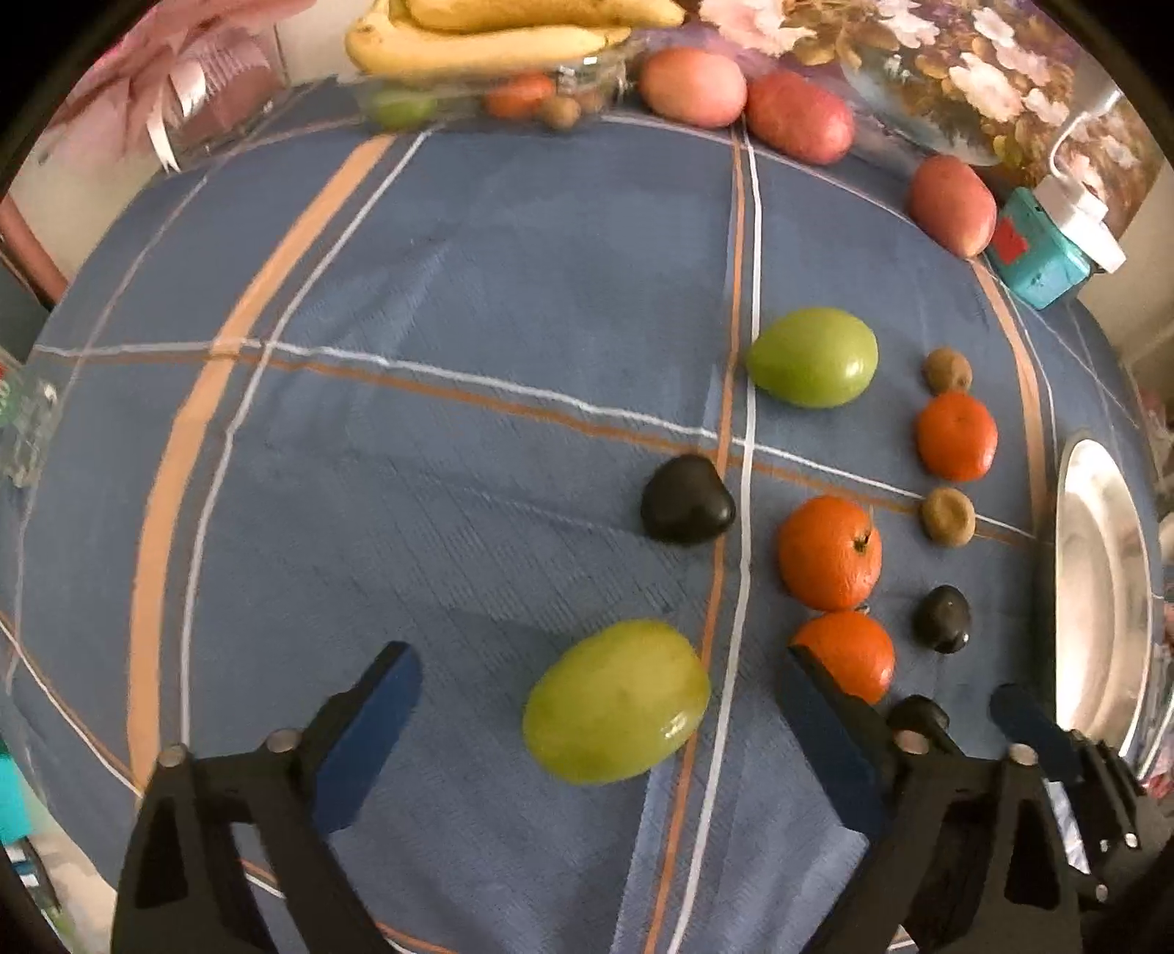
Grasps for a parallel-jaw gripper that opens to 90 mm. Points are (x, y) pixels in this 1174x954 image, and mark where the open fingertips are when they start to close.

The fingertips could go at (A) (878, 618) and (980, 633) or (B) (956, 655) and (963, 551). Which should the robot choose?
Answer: A

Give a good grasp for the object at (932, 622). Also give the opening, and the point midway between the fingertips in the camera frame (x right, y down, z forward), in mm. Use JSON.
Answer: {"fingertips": [[933, 669], [941, 573]], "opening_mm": 38, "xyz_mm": [133, 41, 134]}

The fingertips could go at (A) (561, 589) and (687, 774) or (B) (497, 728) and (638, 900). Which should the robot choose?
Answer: A

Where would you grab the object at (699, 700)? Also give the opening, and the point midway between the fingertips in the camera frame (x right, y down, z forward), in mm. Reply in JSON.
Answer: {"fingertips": [[550, 608], [663, 779]], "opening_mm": 59, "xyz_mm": [4, 50, 116]}

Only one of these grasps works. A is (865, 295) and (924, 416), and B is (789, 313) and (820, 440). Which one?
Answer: B

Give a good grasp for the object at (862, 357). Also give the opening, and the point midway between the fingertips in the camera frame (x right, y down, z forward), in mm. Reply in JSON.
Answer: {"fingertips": [[781, 307], [815, 446]], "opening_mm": 61, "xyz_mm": [76, -53, 149]}

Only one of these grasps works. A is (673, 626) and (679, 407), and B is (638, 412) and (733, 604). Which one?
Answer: B

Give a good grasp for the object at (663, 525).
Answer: [[624, 452], [737, 566]]

